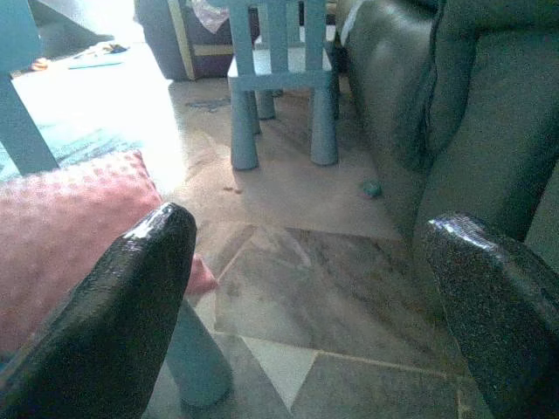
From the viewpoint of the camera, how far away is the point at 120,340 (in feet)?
0.200

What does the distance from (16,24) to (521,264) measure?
1.951 ft

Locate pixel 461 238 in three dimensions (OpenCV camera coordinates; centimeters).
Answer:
(4.1, 0.7, 8.2)

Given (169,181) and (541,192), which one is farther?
(169,181)

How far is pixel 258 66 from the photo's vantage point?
3.261ft

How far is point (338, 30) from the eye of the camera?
1.204 meters

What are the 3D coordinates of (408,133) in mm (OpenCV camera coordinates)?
(200, -116, 558)

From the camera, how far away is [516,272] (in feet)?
0.217

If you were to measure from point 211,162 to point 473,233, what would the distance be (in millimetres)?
1111

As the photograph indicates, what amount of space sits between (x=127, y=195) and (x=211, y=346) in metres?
0.285

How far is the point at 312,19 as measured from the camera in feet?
2.844

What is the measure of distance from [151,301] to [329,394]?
0.582m

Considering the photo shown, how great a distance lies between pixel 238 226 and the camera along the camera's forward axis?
0.891 m

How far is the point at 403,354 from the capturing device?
614mm

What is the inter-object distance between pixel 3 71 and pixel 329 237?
0.663m

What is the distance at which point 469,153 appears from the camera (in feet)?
1.494

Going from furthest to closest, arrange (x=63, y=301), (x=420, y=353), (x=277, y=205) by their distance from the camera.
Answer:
(x=277, y=205), (x=420, y=353), (x=63, y=301)

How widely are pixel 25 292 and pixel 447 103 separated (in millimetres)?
513

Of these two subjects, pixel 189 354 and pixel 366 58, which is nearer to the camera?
pixel 189 354

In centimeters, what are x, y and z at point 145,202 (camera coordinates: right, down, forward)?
(-13.7, -0.5, 35.4)

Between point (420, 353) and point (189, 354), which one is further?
point (420, 353)

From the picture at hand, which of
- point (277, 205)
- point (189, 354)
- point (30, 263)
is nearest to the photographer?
point (30, 263)

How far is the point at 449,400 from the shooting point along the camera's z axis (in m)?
0.554
